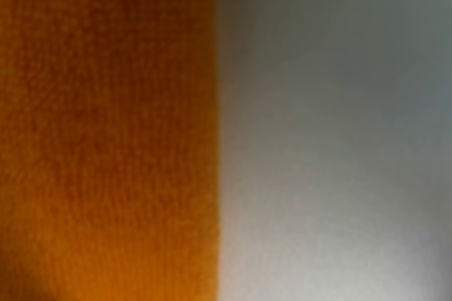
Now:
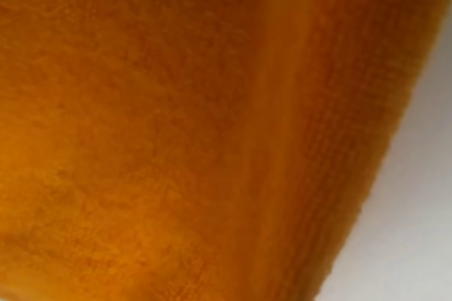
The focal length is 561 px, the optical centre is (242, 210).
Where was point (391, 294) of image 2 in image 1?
[321, 298]
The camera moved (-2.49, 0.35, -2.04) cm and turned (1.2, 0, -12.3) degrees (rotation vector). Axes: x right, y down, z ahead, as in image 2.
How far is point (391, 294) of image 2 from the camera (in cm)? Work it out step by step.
In image 1: (321, 298)
Lens distortion: small
With the camera's turn undone = (321, 298) rotated by (-1.2, 0, 12.3) degrees = (299, 325)
Shift in x = 299 − 391 = -92 px
Pixels from centre = 299 − 242 = 57 px
Depth = (focal length × move right − pixels from centre × move ahead) ÷ shift = (561 × (-2.49) − 57 × (-2.04)) ÷ (-92) = (-1396.89 − (-116.28)) ÷ (-92) = -1280.61 ÷ (-92) = 13.9 cm
